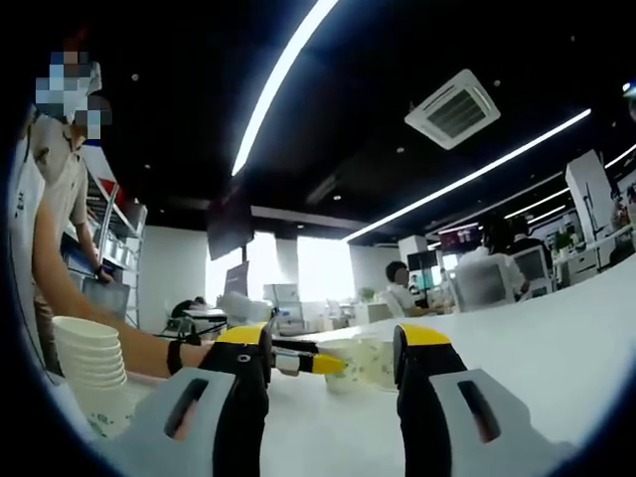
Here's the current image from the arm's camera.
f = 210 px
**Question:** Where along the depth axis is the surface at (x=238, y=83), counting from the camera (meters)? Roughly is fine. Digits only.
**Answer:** 1.6

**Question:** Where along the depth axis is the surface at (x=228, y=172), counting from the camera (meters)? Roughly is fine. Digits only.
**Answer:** 3.0

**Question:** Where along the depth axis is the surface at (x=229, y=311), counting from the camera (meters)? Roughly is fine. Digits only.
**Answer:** 0.3

